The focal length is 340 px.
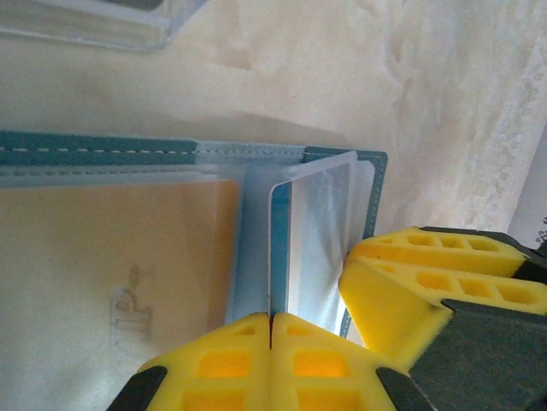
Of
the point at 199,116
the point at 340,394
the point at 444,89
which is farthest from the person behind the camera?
the point at 444,89

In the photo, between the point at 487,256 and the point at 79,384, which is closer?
the point at 79,384

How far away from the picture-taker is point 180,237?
0.266ft

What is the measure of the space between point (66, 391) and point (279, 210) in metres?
0.066

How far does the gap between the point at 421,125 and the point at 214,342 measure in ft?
0.524

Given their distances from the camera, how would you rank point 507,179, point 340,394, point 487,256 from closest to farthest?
point 340,394
point 487,256
point 507,179

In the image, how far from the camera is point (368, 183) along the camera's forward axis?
142 millimetres

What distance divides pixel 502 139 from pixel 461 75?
0.180m

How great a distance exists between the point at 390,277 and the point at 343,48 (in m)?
0.079

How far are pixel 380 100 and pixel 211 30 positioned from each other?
0.289 ft

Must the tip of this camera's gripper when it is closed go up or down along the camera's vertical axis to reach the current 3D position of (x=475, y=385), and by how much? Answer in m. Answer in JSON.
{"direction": "down", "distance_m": 0.018}

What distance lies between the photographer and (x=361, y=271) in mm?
122

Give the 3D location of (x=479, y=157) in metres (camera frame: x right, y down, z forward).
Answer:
(0.183, -0.043, 0.287)

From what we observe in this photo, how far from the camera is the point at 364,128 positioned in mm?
139

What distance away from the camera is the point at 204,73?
80 mm

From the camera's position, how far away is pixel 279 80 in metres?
0.098

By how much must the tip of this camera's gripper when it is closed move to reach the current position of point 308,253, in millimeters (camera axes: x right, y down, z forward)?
(13, -18, 25)

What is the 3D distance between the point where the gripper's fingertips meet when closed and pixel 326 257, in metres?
0.043

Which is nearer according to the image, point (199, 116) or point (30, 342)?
point (30, 342)

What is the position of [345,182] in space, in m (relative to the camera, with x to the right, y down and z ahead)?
(0.029, -0.009, 0.124)

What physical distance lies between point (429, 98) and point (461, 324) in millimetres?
127

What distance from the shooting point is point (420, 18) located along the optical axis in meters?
0.145

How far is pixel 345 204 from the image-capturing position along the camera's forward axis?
5.04 inches

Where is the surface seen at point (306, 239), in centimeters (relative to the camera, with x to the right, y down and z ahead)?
(1.3, 1.1, 11.6)

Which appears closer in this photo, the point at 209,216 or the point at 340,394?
the point at 340,394

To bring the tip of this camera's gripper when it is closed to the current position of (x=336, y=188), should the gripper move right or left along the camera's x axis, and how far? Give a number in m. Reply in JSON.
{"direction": "right", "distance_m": 0.024}

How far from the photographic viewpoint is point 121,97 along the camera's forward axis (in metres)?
0.068
